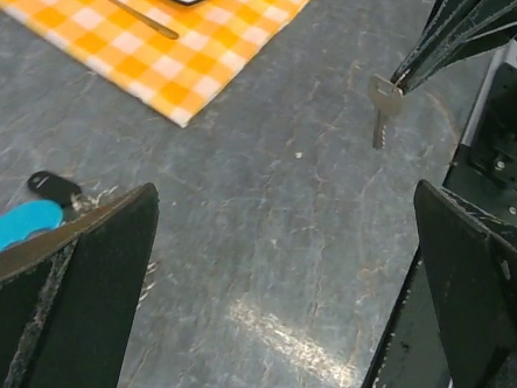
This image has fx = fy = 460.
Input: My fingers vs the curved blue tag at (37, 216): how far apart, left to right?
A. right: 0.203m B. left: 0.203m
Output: B
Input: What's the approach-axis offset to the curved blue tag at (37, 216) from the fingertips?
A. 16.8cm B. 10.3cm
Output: B
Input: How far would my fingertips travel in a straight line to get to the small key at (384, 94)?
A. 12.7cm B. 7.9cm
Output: A
